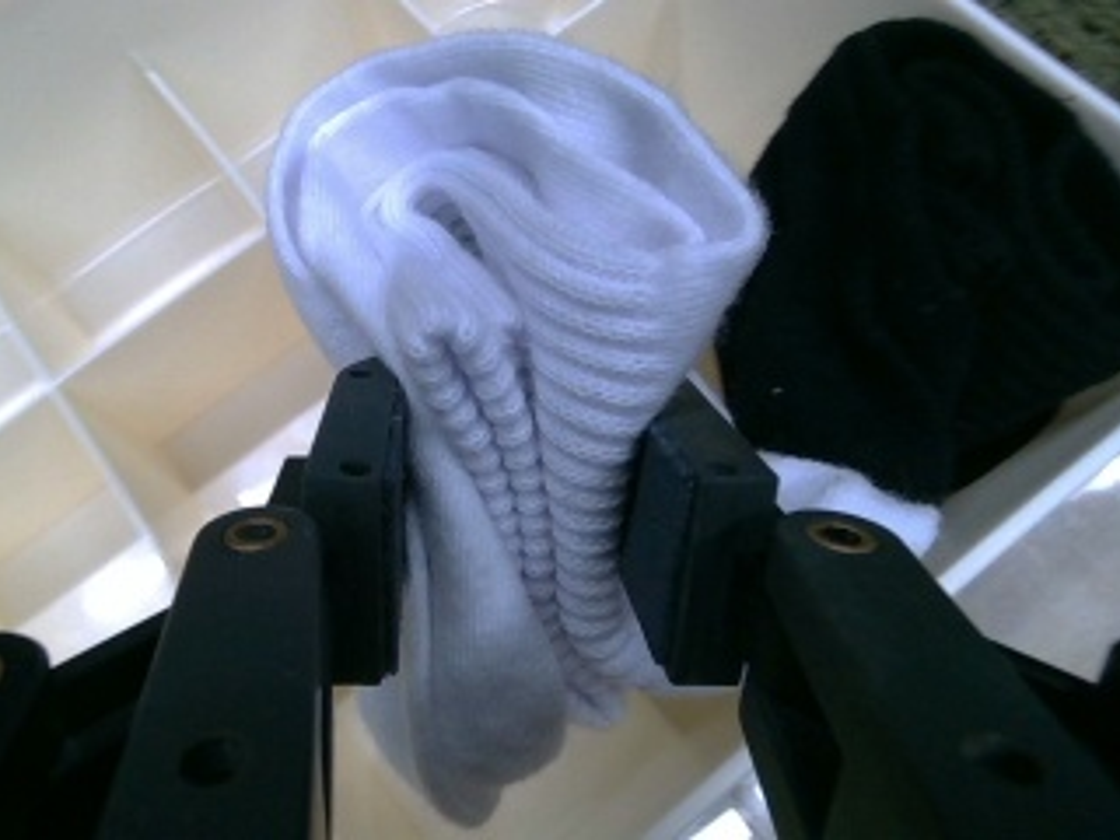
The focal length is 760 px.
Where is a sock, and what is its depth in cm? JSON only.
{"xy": [953, 295], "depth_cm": 11.2}
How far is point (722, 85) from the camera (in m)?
0.189
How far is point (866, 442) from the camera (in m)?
0.121
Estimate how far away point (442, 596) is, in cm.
10.0
